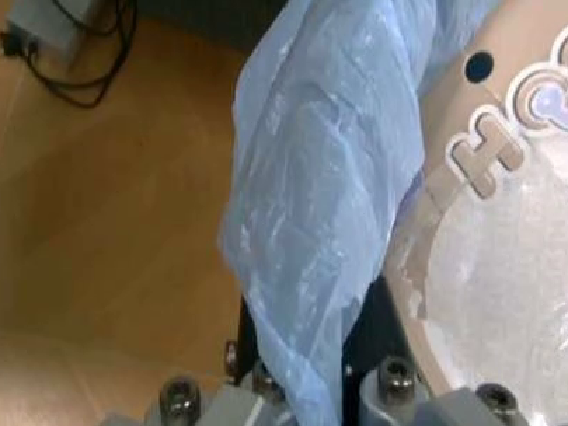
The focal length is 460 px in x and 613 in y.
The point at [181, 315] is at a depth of 87.9 cm.
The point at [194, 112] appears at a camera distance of 103.5 cm.
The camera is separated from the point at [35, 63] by 96.2 cm.
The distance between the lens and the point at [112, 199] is 91.8 cm.
